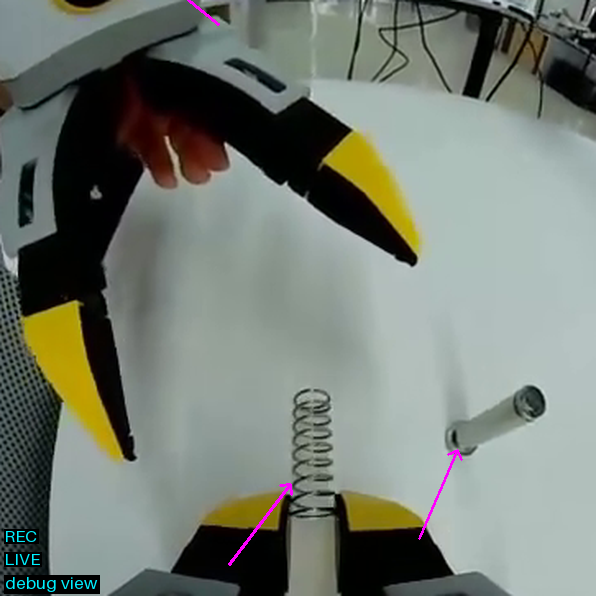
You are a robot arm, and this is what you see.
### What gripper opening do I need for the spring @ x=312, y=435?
1.8 cm

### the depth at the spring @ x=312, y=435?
14.7 cm

